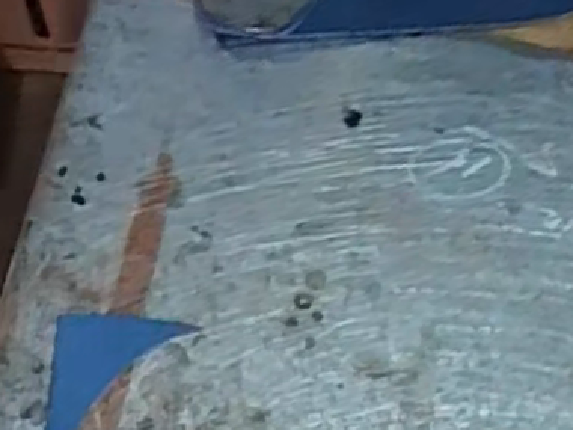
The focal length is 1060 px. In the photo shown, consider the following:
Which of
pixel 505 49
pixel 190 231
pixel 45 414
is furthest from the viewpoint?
pixel 505 49

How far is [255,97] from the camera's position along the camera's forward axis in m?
0.499

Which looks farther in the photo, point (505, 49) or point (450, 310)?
point (505, 49)

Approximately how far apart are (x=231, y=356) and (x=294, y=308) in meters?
0.035

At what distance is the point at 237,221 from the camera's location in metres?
0.471

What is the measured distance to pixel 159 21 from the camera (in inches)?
20.12

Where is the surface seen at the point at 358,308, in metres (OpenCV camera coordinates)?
(0.030, 0.040, 0.452)

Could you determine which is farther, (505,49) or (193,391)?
(505,49)

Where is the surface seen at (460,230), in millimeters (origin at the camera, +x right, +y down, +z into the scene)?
(77, 7, 474)

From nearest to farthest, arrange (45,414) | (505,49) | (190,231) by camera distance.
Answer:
(45,414) → (190,231) → (505,49)

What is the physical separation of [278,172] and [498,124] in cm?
10.5

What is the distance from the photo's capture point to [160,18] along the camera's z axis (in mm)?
512

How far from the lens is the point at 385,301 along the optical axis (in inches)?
17.89

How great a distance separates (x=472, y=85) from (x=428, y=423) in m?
0.167

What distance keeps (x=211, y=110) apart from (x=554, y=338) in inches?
7.23

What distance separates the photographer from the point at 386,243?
46.8 cm

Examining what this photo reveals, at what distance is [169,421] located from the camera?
42.3cm

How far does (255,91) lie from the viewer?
1.642ft

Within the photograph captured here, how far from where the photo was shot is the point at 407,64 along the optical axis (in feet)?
1.687

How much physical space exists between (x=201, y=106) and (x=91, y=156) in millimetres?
57

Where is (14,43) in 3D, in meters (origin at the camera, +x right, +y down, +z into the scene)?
(-0.408, -0.258, 1.573)

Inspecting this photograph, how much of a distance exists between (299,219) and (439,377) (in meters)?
0.093

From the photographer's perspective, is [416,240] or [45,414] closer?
[45,414]
